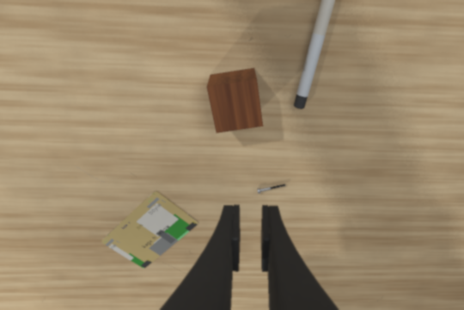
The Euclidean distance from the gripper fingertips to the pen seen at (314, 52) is 16.4 centimetres.
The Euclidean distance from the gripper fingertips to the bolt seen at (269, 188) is 18.3 centimetres.
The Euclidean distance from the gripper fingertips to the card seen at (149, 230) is 23.2 centimetres.
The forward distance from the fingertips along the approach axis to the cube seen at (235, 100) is 12.5 centimetres.
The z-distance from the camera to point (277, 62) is 24.6 centimetres.
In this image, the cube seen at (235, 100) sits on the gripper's left.
